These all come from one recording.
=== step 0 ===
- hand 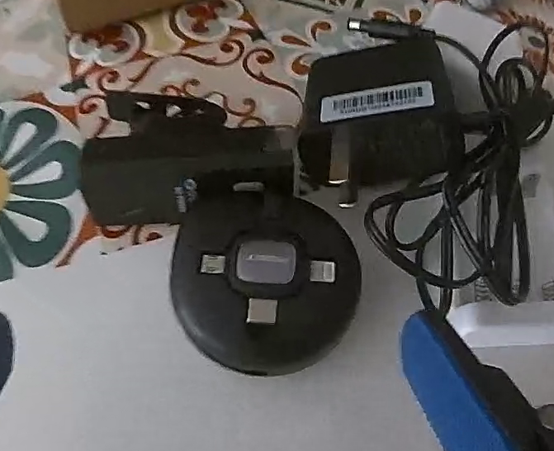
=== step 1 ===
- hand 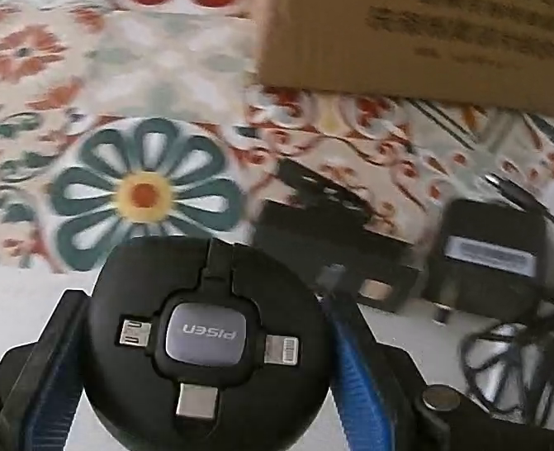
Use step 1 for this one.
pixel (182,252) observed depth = 11.1 cm.
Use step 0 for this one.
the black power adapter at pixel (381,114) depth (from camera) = 15.2 cm.
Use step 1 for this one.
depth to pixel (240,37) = 29.8 cm.
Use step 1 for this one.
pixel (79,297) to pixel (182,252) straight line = 2.6 cm.
